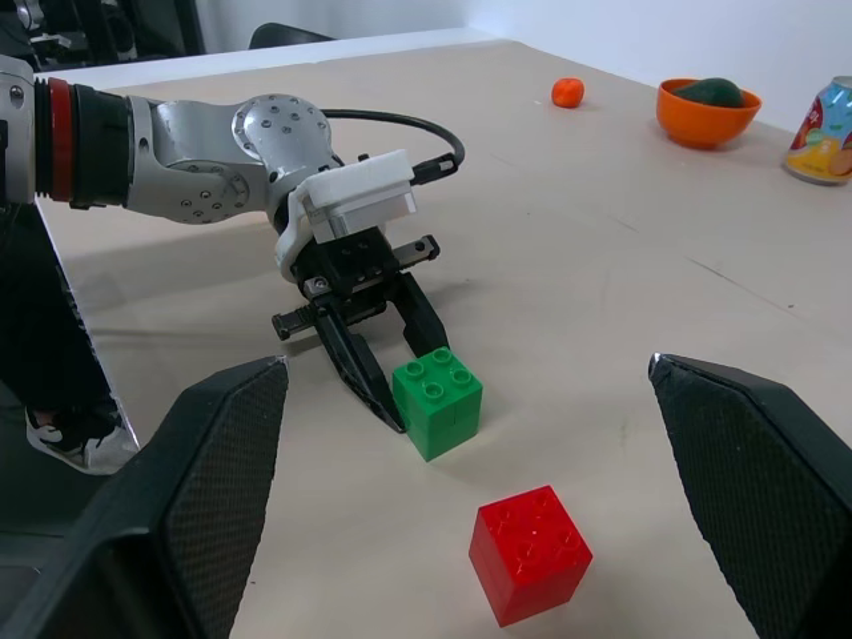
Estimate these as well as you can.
range the green cube at <435, 392> to the red cube at <530, 555> - 79 mm
the green cube at <435, 392> width across - 39 mm
depth reading for the red cube at <530, 555> - 178 mm
